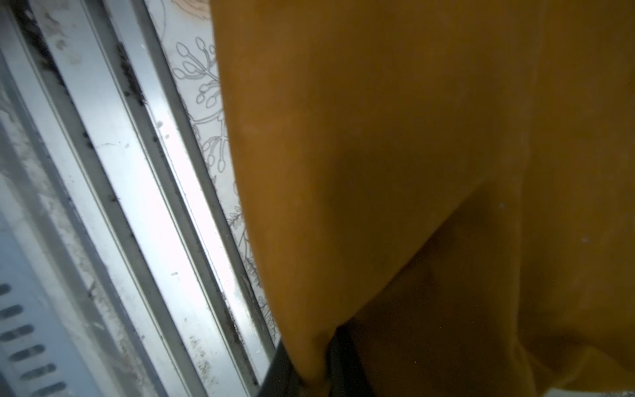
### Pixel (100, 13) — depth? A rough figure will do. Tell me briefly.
The range from the camera to pixel (100, 13) is 10 cm.

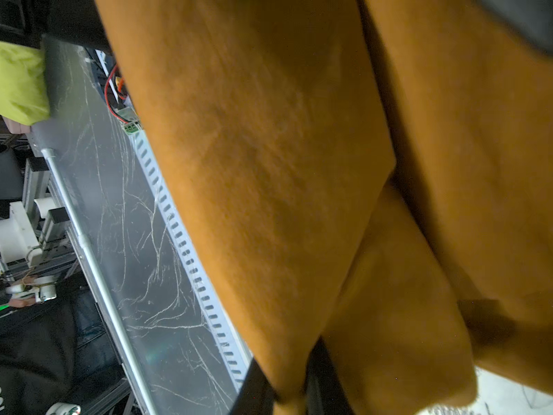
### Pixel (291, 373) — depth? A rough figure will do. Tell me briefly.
The range from the camera to pixel (291, 373) is 7 cm.

